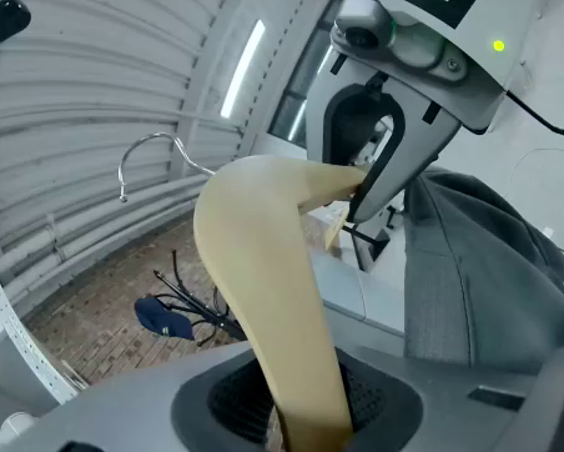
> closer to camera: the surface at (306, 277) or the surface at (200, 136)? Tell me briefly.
Going with the surface at (306, 277).
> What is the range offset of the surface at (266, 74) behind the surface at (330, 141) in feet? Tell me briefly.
About 10.3 ft.
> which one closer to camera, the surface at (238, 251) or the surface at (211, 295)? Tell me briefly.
The surface at (238, 251).
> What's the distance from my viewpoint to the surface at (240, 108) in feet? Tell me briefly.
Estimated at 10.1 ft.
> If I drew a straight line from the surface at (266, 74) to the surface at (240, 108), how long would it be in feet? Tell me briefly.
That's roughly 3.4 ft.
